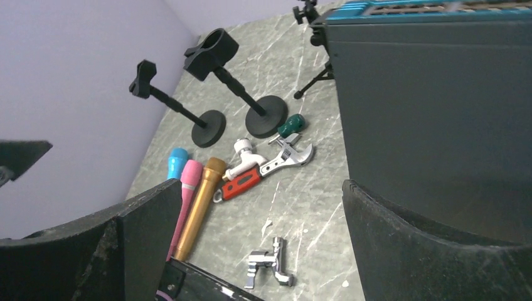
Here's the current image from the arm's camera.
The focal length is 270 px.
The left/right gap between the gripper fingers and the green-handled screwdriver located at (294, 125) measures 5.3 cm to the right.
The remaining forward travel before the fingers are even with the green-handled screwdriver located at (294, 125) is 32.0 cm.
